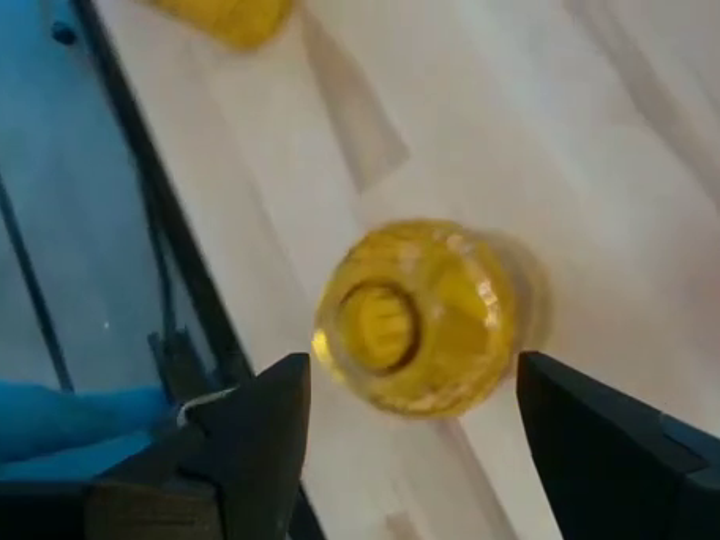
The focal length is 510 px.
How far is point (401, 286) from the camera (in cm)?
13.1
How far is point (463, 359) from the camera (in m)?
0.134
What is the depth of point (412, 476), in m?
0.236
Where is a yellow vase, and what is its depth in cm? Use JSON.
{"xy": [433, 310], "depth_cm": 12.8}
